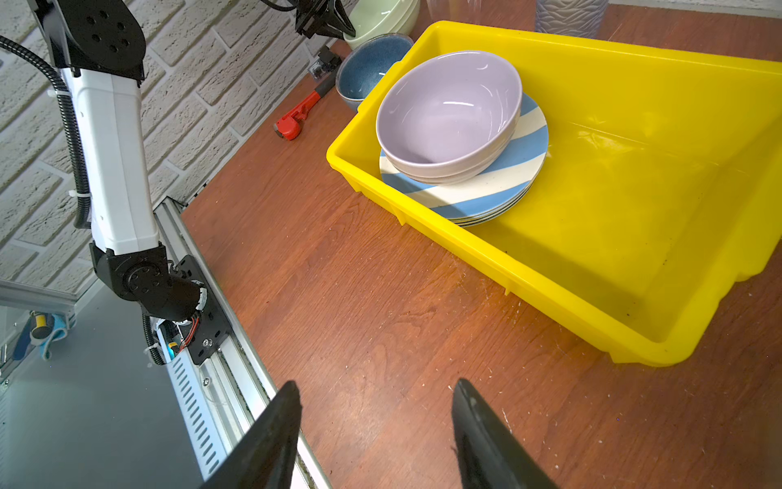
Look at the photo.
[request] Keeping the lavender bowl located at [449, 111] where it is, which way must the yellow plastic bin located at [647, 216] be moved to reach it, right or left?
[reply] left
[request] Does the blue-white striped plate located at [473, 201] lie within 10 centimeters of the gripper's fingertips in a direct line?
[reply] no
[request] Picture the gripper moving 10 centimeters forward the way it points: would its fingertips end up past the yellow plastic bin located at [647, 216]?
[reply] no
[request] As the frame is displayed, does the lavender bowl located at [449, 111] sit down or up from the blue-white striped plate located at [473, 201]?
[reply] up
